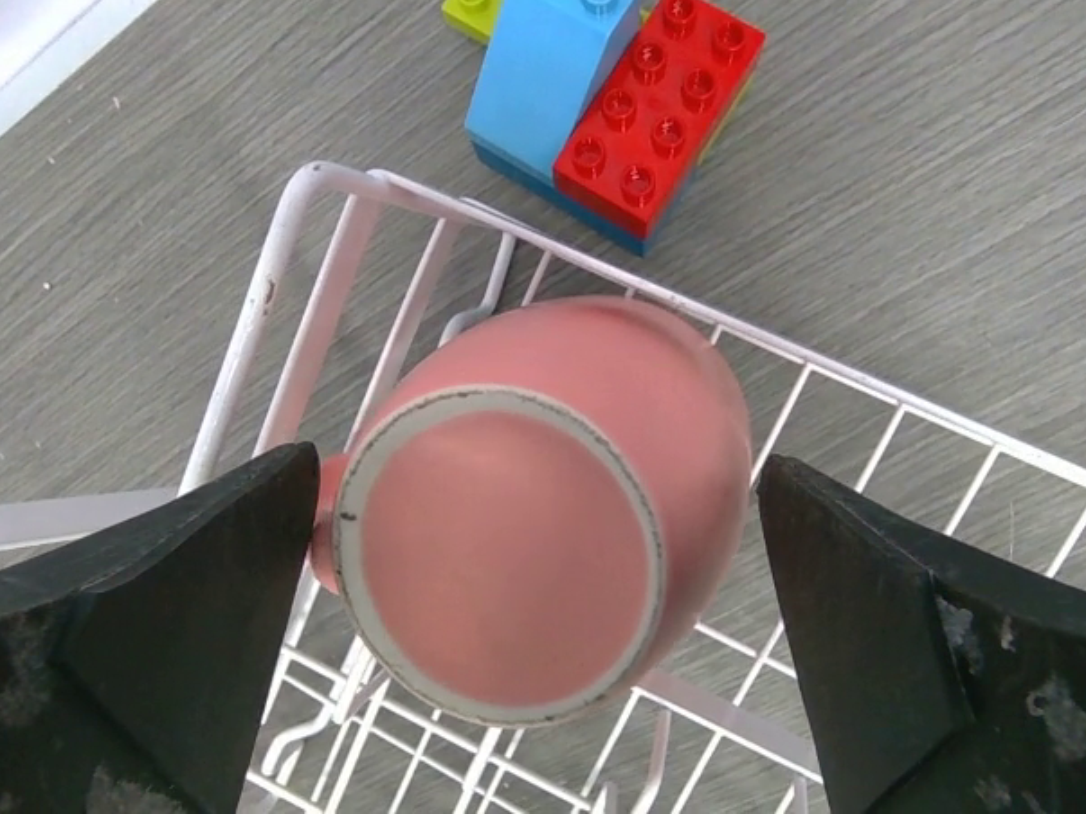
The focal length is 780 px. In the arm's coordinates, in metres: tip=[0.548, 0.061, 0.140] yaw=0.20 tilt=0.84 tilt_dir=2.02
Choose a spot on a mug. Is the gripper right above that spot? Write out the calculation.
Mug: pixel (530, 524)
Spot straight below the gripper: (532, 472)
Offset right in the picture ≈ 0.008 m
Offset up in the picture ≈ -0.002 m
Picture right, in the arm's axes = (cos(yaw), sin(yaw)) = (cos(0.20), sin(0.20)) = (0.980, 0.199)
Picture up, in the arm's axes = (-sin(yaw), cos(yaw)) = (-0.199, 0.980)
Move = offset right × picture right + offset up × picture up = 0.008 × (0.980, 0.199) + (-0.002) × (-0.199, 0.980) = (0.008, 0.000) m
Target = tip + move = (0.548, 0.061) + (0.008, 0.000) = (0.556, 0.061) m
Length of the move = √(0.008² + 0.000²) = 0.008 m
Lined up (within 0.02 m)? 0.008 < 0.02, so yes
